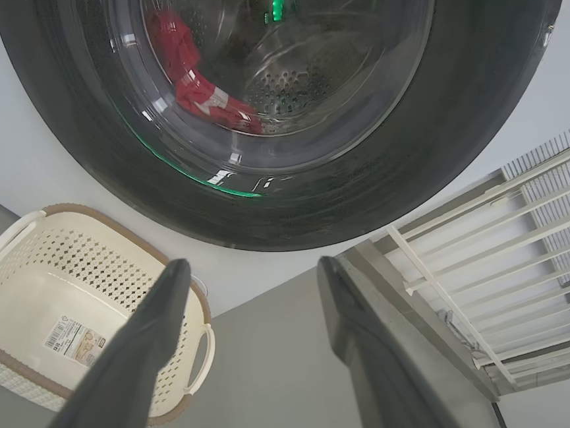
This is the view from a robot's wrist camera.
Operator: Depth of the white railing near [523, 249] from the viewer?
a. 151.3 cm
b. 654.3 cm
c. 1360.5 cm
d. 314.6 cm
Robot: a. 151.3 cm
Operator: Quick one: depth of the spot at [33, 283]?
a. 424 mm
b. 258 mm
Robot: a. 424 mm
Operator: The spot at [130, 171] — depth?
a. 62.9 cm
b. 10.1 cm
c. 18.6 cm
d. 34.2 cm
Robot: d. 34.2 cm
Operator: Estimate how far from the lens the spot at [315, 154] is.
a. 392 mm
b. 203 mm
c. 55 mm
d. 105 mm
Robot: a. 392 mm
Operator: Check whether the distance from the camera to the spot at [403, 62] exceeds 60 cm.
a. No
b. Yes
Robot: a. No
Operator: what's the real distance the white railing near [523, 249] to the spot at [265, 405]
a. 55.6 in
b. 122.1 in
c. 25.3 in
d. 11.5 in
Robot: a. 55.6 in
